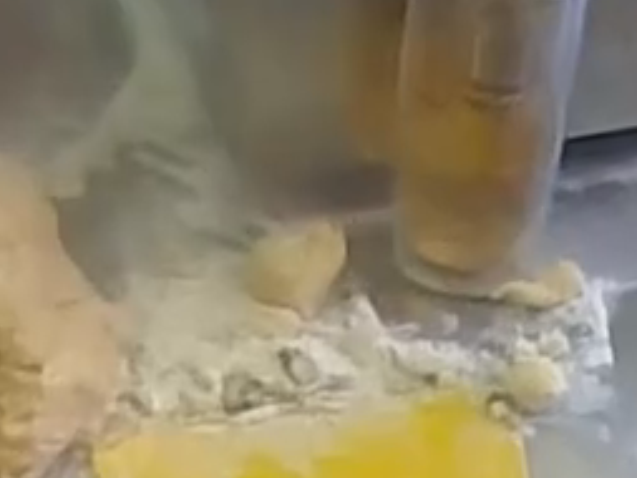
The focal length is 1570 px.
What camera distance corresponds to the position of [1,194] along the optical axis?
2.071ft

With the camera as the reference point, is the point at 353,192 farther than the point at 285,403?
Yes

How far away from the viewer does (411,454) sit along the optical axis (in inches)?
25.56

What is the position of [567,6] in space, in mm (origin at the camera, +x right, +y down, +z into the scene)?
(105, -98, 654)

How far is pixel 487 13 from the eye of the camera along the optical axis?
2.164ft

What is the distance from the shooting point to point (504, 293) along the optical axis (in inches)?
28.86

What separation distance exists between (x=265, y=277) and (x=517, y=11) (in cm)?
16.5

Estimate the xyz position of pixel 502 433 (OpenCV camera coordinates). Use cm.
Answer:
(7.8, 8.3, 66.2)

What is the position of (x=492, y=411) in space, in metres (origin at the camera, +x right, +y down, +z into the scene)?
(0.075, 0.074, 0.672)

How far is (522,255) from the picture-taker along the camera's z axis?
73.8cm

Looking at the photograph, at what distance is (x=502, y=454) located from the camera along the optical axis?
0.653 meters

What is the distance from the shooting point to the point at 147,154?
0.820 metres

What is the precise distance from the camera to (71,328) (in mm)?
622

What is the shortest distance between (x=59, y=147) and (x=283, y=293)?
179 mm

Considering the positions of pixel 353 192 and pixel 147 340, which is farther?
pixel 353 192

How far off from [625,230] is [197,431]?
26.5cm

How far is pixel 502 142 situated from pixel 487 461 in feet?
0.475

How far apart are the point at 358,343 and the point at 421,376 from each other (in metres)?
0.032

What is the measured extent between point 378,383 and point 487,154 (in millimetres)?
115

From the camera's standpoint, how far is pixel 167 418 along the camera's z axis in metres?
0.653
